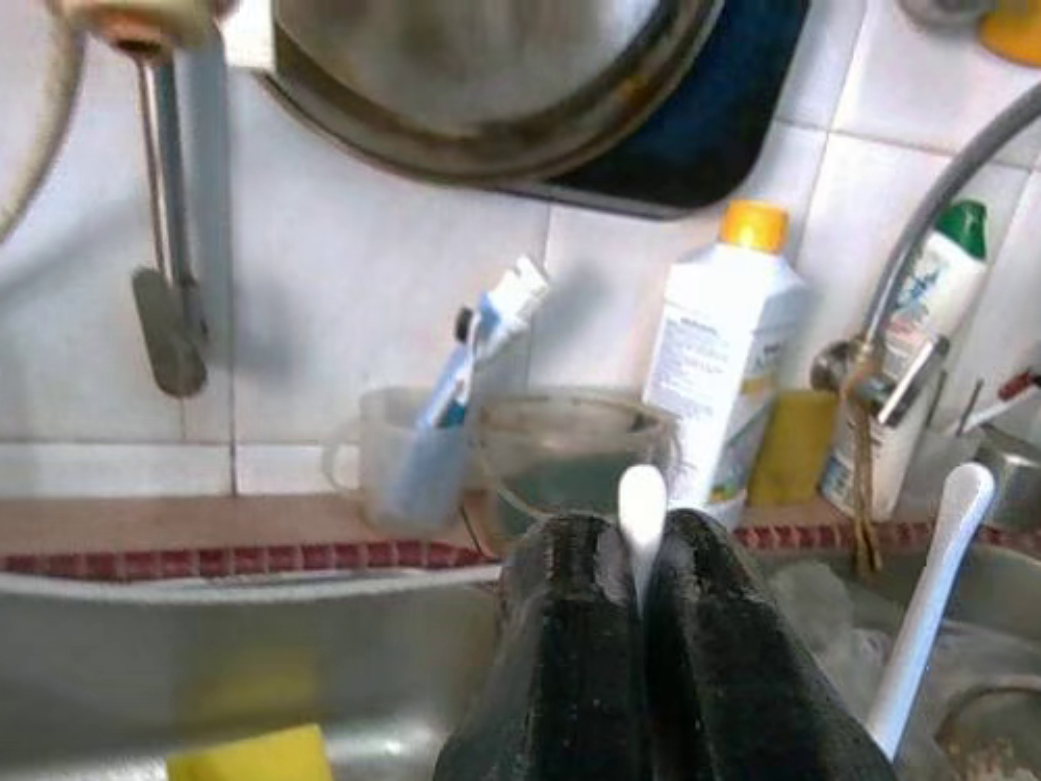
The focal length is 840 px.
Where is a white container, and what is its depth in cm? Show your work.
Pixel: (738, 303)
Edges: (658, 336), (775, 374)
Apparent span = sqrt((775 - 658)^2 + (374 - 336)^2) = 123 px
True span: about 8.0 cm
Distance from the camera = focal length * true span / apparent span = 840 * 8.0 / 123 = 54.6 cm
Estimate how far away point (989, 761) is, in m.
0.628
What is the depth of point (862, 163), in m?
0.600
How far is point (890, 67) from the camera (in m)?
0.572
